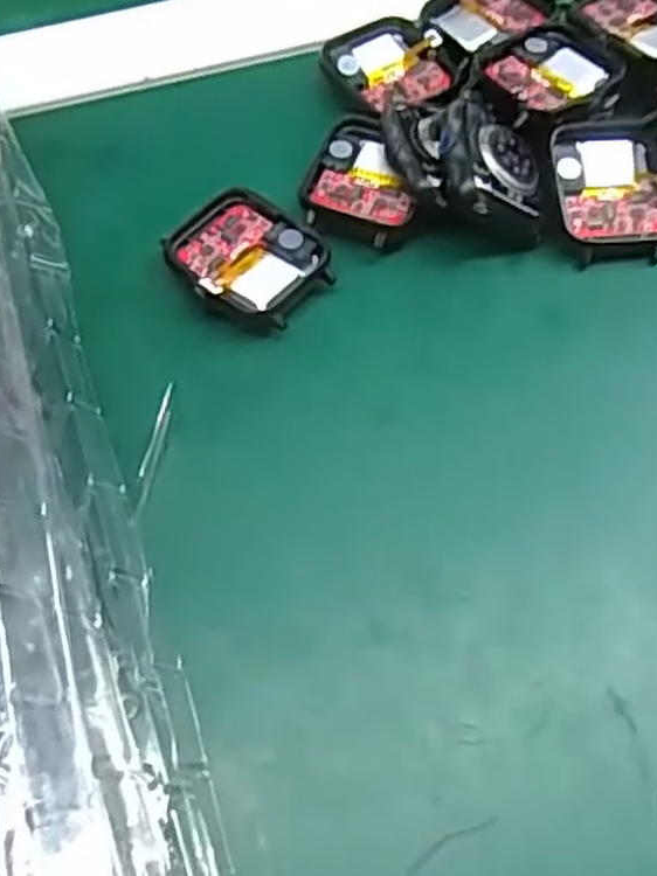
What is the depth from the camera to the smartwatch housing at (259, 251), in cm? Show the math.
Edges: (189, 217), (285, 327)
True size parallel to the image plane ≈ 4.4 cm
Size in pixels = √((285 − 189)² + (327 − 217)²) = 146 px
Focal length ≈ 880 px
Distance from the camera = focal length × true size ÷ size in pixels = 880 × 4.4 ÷ 146 = 26.5 cm
